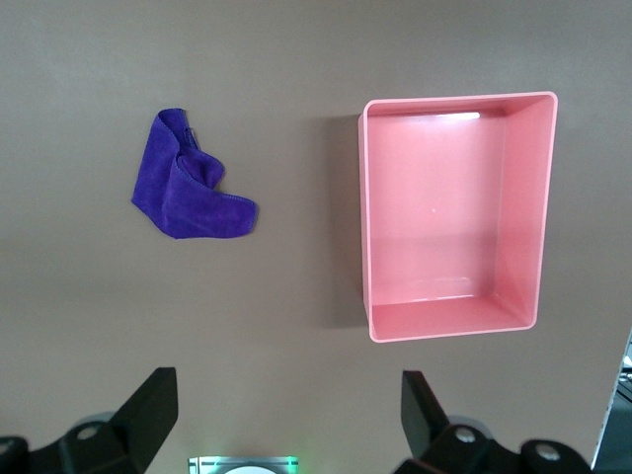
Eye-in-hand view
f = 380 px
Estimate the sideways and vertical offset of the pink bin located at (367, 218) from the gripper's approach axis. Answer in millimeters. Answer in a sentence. The sideways and vertical offset from the gripper's axis to the pink bin located at (367, 218) is 78 millimeters right and 47 millimeters up.
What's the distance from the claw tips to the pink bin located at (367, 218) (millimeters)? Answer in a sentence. Right now, the pink bin located at (367, 218) is 348 millimeters from the gripper tips.
